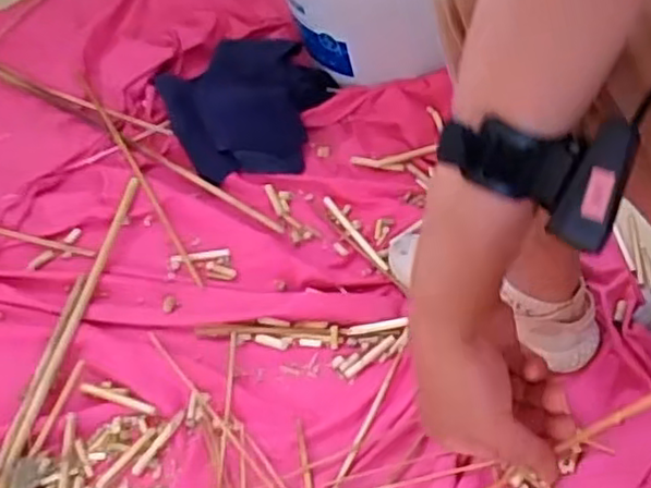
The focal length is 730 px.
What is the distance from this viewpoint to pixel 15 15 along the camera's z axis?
1.123 meters

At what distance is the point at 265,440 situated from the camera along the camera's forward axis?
742 mm

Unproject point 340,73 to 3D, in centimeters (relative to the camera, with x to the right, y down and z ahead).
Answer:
(2.5, -22.2, 95.5)

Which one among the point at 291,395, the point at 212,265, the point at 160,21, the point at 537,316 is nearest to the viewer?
the point at 537,316

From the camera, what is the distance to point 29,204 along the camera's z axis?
964 mm

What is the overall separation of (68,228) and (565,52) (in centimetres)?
70.6

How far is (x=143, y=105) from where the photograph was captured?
1.000 metres

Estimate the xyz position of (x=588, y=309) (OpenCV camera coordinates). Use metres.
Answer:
(0.254, 0.064, 0.675)

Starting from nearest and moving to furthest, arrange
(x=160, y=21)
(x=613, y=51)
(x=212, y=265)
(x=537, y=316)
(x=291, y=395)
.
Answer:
(x=613, y=51), (x=537, y=316), (x=291, y=395), (x=212, y=265), (x=160, y=21)

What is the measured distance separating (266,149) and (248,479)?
1.275ft

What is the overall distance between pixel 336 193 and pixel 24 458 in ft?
1.323

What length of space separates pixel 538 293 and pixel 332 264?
26.0 cm

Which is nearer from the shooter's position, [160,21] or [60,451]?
[60,451]

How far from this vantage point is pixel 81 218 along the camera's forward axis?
3.027 ft

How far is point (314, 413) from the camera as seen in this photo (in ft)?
2.460

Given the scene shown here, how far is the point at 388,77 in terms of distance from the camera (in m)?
0.939

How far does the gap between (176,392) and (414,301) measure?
1.540 ft

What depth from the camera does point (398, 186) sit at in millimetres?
871

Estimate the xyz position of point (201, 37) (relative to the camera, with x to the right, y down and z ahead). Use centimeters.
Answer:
(-15.6, -27.7, 102.4)

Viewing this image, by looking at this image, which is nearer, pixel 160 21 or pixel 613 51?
pixel 613 51

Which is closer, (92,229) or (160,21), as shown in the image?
(92,229)

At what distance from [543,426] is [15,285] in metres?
0.659

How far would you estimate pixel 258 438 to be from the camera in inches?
29.37
